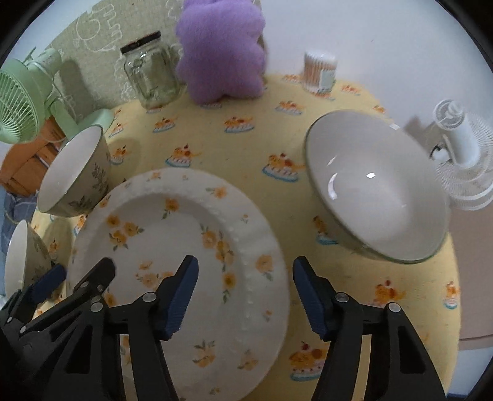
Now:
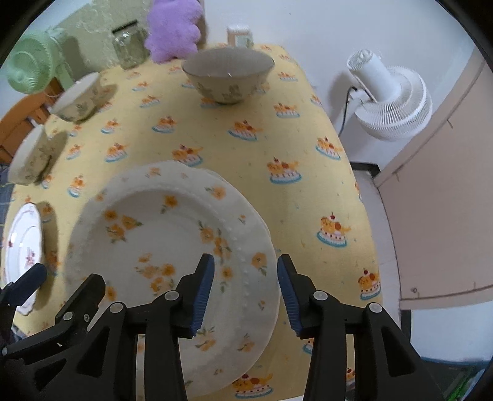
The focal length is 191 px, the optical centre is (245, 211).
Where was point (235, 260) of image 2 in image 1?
moved
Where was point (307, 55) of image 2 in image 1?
[384, 97]
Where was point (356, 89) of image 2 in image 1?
[439, 149]
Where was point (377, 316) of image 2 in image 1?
on the gripper
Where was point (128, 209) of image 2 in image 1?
moved
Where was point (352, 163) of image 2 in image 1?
hidden
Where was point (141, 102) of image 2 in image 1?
hidden
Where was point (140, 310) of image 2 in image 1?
on the gripper
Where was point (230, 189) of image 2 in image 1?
moved
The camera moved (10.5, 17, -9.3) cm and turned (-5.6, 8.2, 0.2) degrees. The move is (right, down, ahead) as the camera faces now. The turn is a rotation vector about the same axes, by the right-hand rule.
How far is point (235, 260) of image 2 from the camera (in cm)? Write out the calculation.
Match in image 1: it moved, so can't triangulate
Estimated depth: about 13.9 cm
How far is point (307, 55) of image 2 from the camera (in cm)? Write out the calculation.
Match in image 1: (384, 97)
Lens distortion: too large to triangulate
Estimated depth: about 42.4 cm
